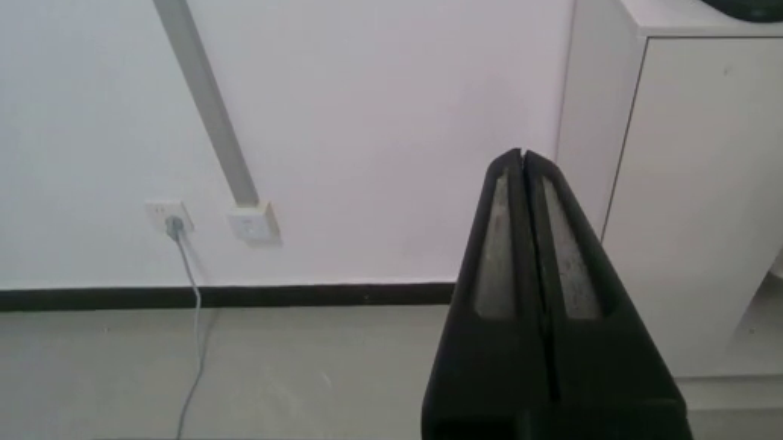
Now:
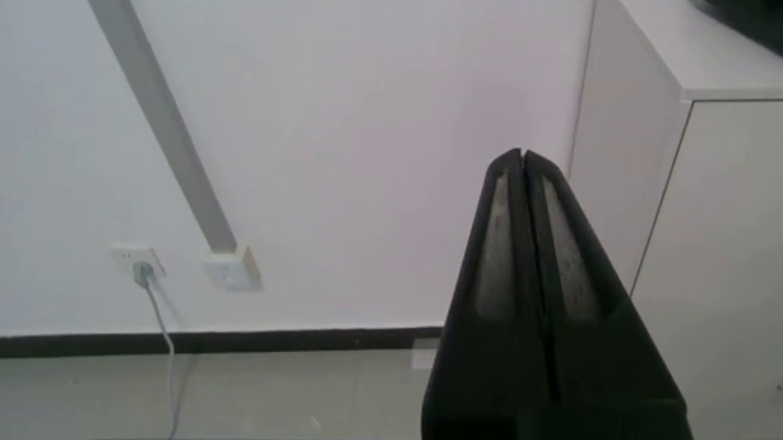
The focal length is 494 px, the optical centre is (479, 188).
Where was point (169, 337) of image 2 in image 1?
[198, 291]
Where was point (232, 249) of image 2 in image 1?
[255, 204]
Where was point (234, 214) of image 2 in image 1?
[258, 171]
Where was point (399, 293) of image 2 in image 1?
[406, 248]
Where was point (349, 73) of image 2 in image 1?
[364, 39]
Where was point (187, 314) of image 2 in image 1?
[212, 268]
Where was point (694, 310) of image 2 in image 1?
[662, 234]
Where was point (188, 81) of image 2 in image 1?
[223, 46]
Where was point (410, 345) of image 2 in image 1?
[414, 301]
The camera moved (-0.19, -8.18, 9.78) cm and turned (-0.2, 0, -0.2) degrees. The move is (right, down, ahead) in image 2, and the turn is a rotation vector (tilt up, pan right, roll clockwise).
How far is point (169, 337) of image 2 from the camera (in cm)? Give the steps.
In image 1: (198, 291)
Lens distortion: small
Corrected for the turn = (198, 291) rotated by (0.2, 0, 0.2) degrees = (198, 288)
Disparity in y = 288 − 337 = -49 px
Pixels from centre = 288 − 188 = 100 px
Depth = (focal length × move down − pixels from centre × move ahead) ÷ disparity = (494 × (-8.18) − 100 × 9.78) ÷ (-49) = (-4040.92 − 978) ÷ (-49) = -5018.92 ÷ (-49) = 102.4 cm
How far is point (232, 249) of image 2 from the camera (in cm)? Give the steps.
In image 1: (255, 204)
Lens distortion: small
Corrected for the turn = (255, 204) rotated by (0.2, 0, 0.2) degrees = (255, 201)
Disparity in y = 201 − 249 = -48 px
Pixels from centre = 201 − 188 = 13 px
Depth = (focal length × move down − pixels from centre × move ahead) ÷ disparity = (494 × (-8.18) − 13 × 9.78) ÷ (-48) = (-4040.92 − 127.14) ÷ (-48) = -4168.06 ÷ (-48) = 86.8 cm
